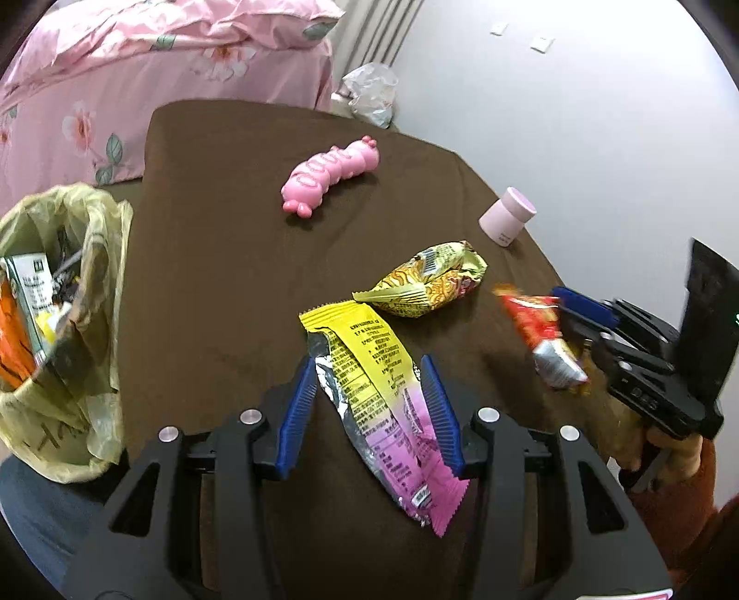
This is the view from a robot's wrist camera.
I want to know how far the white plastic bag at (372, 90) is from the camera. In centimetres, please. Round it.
around 143 cm
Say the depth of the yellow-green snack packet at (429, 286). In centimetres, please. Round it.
around 17 cm
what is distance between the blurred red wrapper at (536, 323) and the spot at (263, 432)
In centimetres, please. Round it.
around 15 cm
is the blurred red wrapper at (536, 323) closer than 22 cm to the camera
yes
